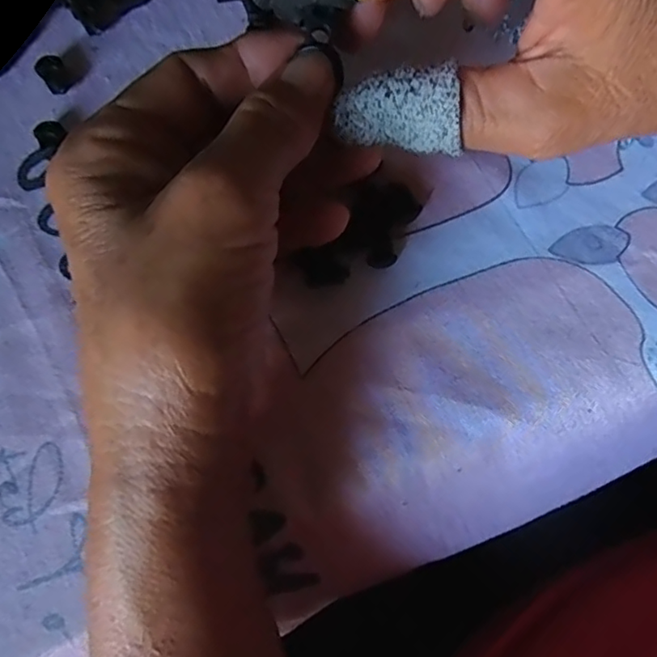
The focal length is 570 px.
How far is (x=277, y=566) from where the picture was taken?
19.4cm

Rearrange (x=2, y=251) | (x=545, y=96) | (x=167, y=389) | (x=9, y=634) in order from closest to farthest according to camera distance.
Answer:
(x=167, y=389) < (x=545, y=96) < (x=9, y=634) < (x=2, y=251)

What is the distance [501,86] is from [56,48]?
0.186 m

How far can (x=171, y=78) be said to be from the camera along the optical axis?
164mm

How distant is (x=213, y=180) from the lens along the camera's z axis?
0.439 ft

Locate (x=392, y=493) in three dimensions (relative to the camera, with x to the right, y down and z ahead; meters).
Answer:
(0.022, 0.057, 0.196)

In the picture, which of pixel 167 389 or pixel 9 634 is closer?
pixel 167 389

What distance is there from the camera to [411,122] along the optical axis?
0.163 meters

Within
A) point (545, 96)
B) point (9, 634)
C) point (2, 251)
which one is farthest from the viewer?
point (2, 251)

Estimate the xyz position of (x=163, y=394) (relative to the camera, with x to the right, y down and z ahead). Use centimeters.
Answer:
(-3.7, 1.5, 12.8)

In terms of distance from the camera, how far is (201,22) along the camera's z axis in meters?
0.238

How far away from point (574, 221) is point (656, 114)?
6.1cm

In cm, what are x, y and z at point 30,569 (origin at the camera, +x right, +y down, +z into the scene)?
(-9.9, 8.0, 18.7)

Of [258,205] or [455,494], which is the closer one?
[258,205]

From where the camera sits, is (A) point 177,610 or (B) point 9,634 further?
(B) point 9,634

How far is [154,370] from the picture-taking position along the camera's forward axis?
12.7 centimetres

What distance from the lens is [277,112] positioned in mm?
153

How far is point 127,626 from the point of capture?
0.134 meters

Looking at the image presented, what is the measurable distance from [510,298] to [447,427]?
0.053m

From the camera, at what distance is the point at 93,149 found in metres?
0.149

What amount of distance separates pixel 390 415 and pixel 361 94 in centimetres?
10.5

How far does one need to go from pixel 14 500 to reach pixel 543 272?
203mm

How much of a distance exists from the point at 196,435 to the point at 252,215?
0.054m
